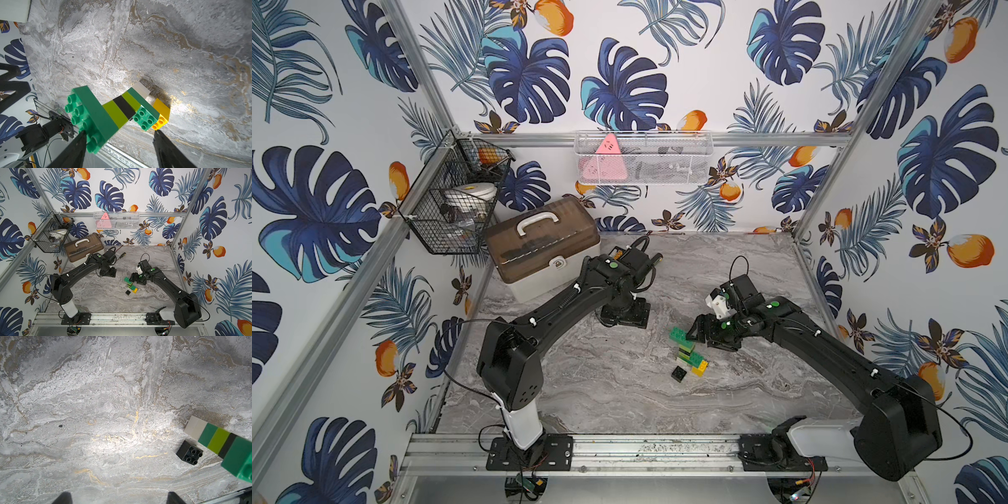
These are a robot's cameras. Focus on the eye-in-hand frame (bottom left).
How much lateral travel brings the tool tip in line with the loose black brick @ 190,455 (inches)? 5.1 in right
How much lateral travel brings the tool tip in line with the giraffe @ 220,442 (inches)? 4.9 in right
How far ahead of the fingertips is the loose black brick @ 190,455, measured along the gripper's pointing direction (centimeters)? 13.2 cm
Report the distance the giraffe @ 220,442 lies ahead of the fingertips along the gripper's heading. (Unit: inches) 3.0 in
